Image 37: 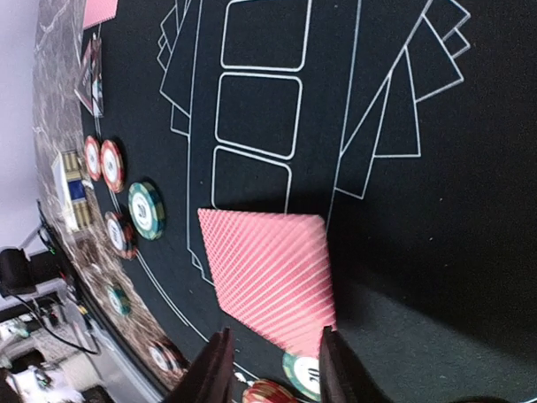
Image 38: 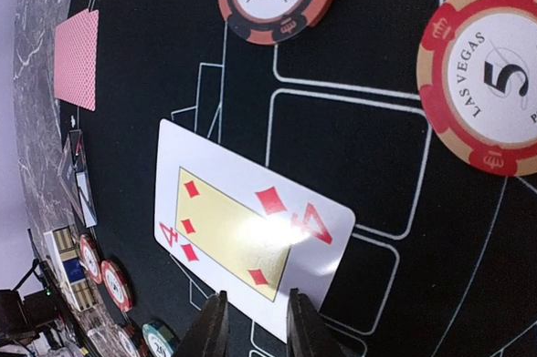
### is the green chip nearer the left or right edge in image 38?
Left

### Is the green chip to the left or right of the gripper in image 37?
Left

